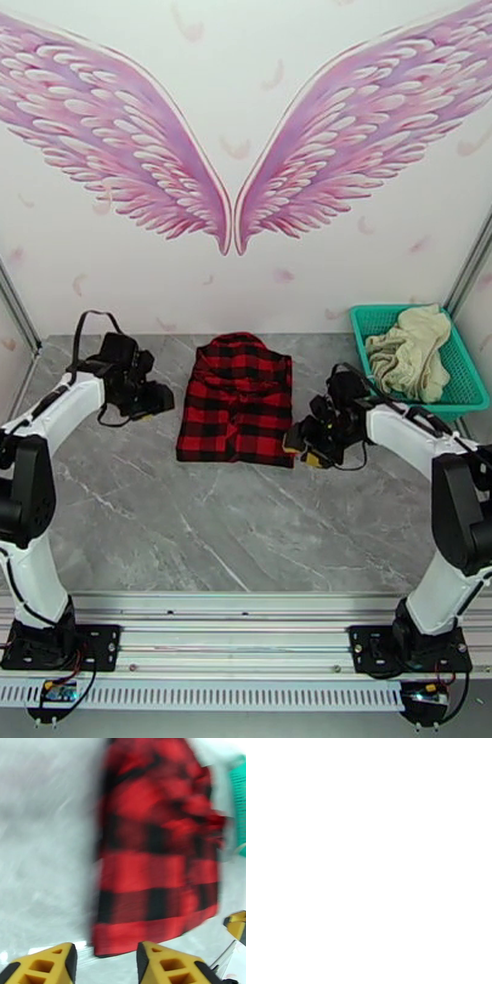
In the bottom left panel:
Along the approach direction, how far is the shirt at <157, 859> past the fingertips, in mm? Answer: 115
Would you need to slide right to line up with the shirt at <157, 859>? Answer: Yes.
